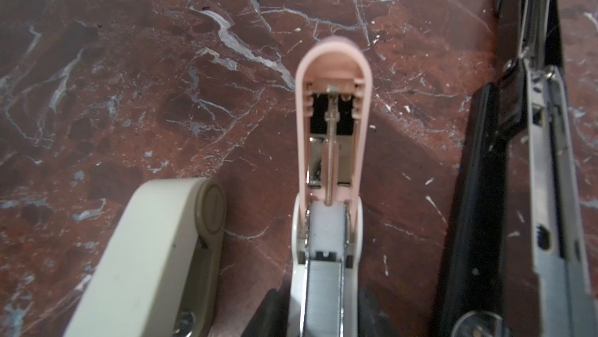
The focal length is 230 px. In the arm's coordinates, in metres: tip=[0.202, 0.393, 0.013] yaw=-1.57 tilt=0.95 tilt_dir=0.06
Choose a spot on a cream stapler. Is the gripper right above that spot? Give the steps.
Cream stapler: pixel (140, 273)
Going straight down, the gripper lands at: (313, 300)
Error right in the image: about -0.052 m
Error up in the image: about 0.007 m
Image right, in the arm's axes = (cos(yaw), sin(yaw)) = (cos(-1.57), sin(-1.57)) = (0.001, -1.000)
Image up, in the arm's axes = (-sin(yaw), cos(yaw)) = (1.000, 0.001)
Move = error right * image right + error up * image up = -0.052 * (0.001, -1.000) + 0.007 * (1.000, 0.001) = (0.007, 0.052) m
Goal = tip + move = (0.202, 0.393) + (0.007, 0.052) = (0.209, 0.445) m
Length of the move = sqrt(0.007^2 + 0.052^2) = 0.052 m
Lined up (within 0.02 m)? 0.052 >= 0.02, so no
